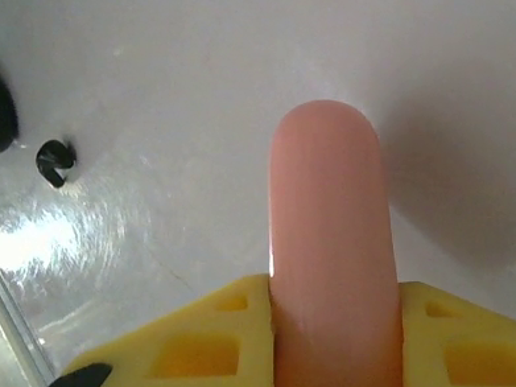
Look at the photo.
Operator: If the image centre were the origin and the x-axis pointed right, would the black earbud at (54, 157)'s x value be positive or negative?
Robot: negative
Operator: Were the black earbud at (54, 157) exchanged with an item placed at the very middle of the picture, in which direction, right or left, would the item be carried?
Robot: left
